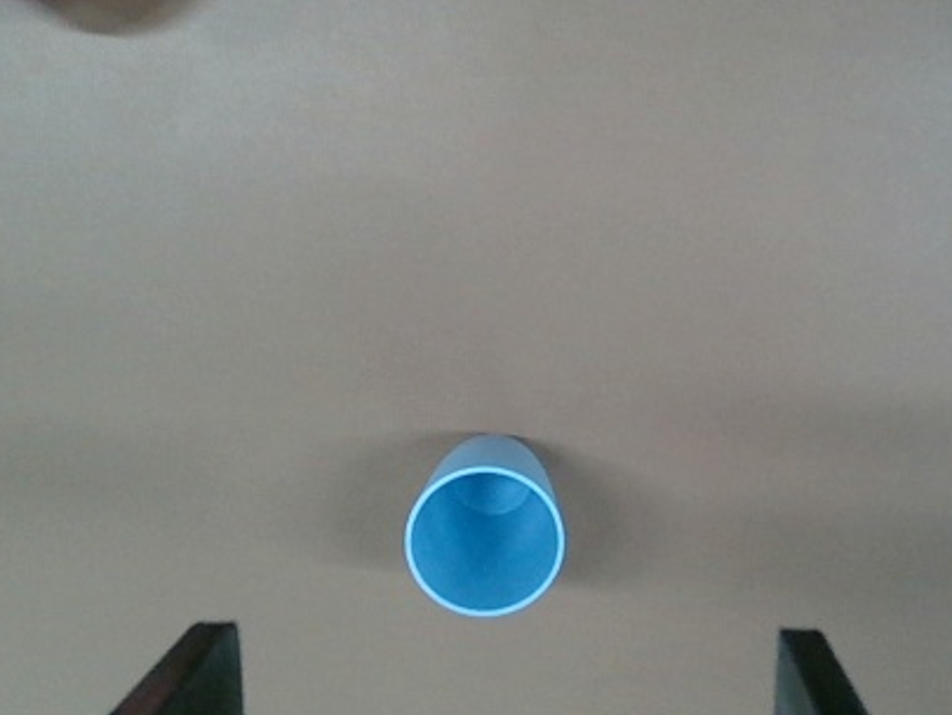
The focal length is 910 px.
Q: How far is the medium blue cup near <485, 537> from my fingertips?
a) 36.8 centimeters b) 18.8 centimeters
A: a
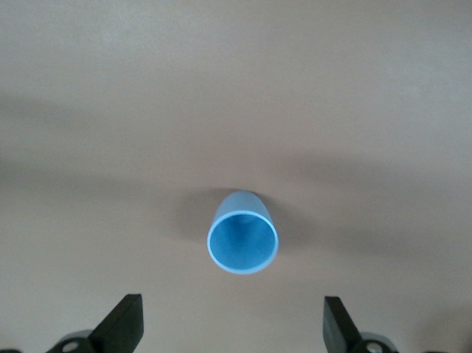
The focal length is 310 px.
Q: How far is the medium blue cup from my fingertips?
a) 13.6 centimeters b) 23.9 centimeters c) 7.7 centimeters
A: b
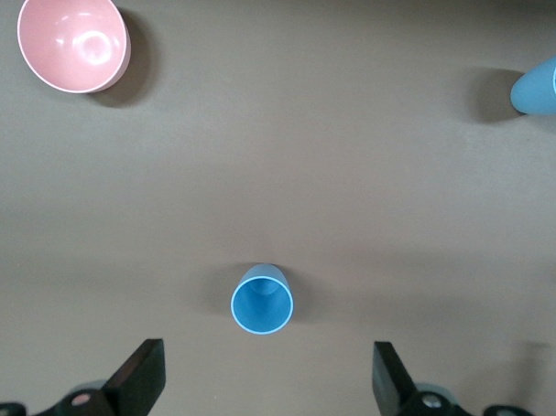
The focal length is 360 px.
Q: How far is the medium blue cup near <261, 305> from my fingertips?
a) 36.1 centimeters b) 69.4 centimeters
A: a
